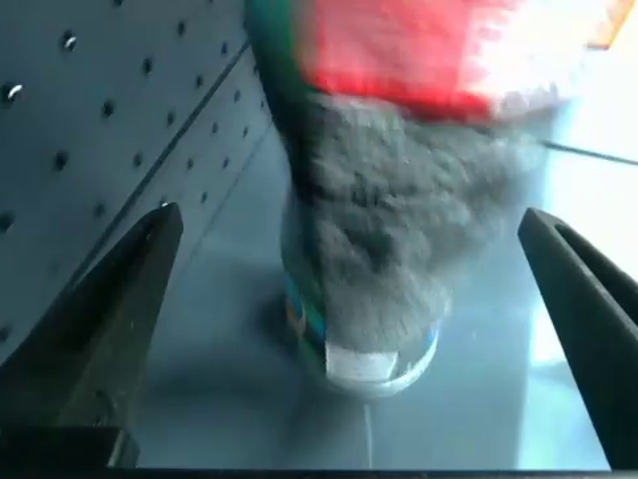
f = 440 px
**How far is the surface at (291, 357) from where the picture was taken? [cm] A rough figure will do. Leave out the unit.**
19

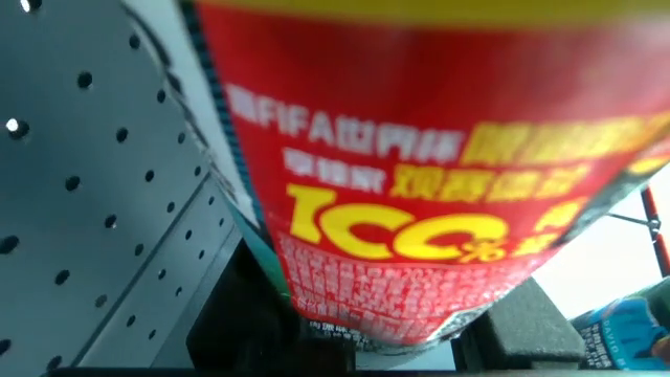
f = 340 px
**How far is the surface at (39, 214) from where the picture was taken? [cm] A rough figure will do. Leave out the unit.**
10

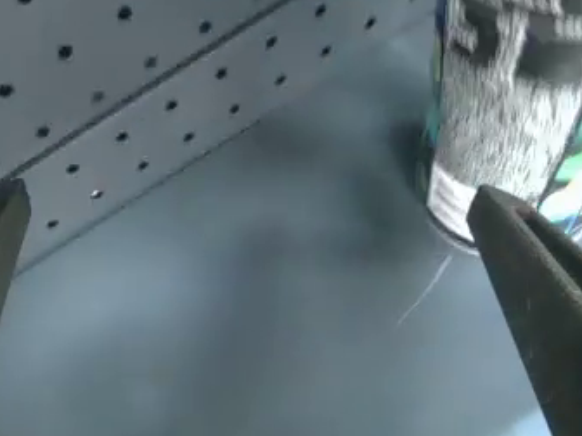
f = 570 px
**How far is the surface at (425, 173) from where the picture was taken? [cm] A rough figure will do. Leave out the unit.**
22

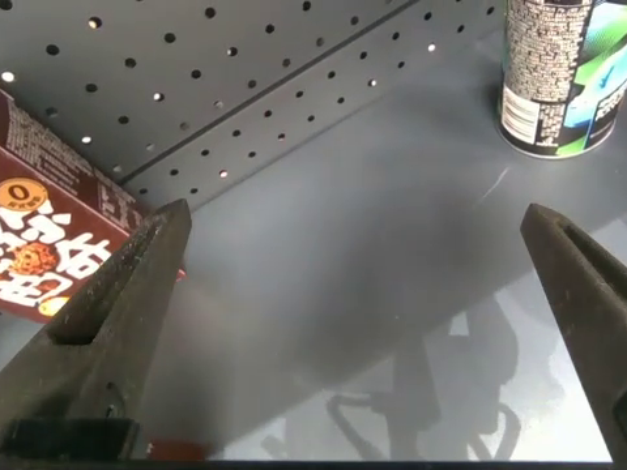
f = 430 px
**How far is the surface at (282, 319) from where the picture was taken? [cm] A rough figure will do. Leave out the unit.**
26

